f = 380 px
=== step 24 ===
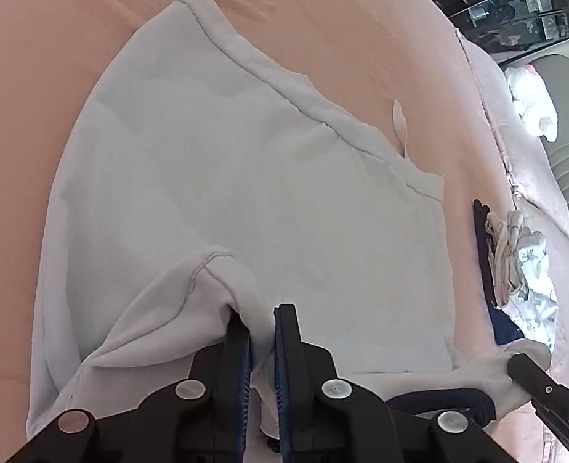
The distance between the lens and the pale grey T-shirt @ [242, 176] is 24.9cm.
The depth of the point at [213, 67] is 26.1cm.
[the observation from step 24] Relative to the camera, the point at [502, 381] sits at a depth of 22.4cm.
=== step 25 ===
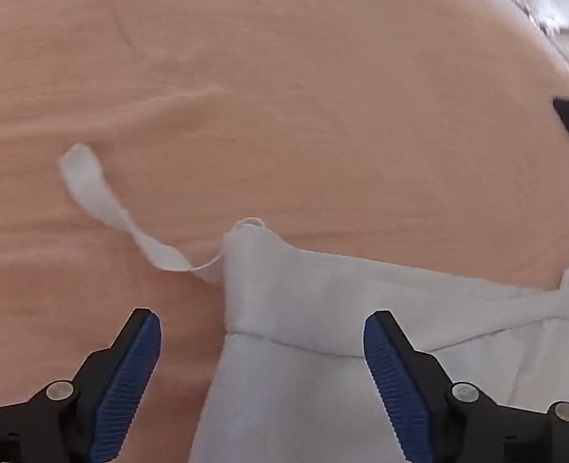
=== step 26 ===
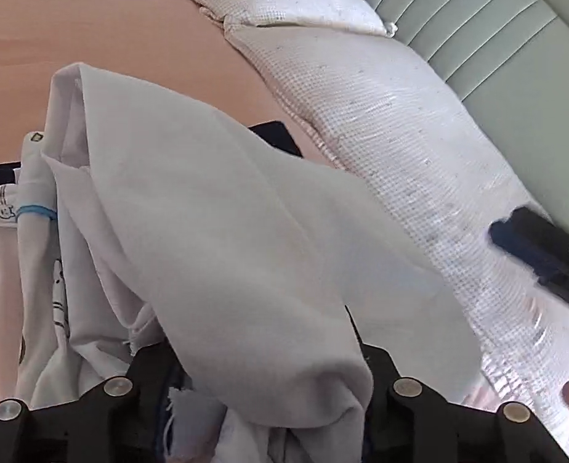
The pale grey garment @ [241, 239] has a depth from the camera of 10.0cm.
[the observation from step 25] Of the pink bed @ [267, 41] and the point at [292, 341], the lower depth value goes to the point at [292, 341].
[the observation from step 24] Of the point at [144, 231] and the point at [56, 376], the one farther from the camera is the point at [144, 231].
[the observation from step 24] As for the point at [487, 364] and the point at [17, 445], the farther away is the point at [487, 364].
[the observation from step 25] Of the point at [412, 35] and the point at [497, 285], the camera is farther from the point at [412, 35].
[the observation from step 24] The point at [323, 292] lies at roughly 26.9cm from the camera.
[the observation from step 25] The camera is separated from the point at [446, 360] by 16.6cm.
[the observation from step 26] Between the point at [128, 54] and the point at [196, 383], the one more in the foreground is the point at [196, 383].
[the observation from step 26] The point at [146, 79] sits 30.4cm from the camera.
